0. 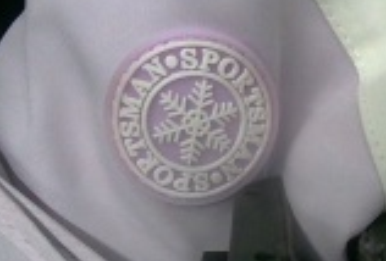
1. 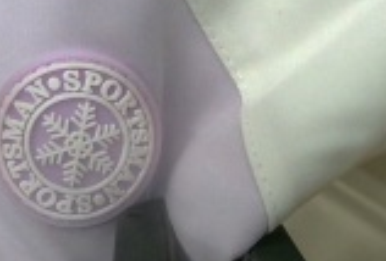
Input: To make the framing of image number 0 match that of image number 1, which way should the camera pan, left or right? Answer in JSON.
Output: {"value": "right"}
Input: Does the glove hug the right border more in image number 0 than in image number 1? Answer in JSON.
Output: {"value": "yes"}
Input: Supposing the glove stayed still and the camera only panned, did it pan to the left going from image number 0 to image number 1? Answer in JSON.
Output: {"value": "no"}
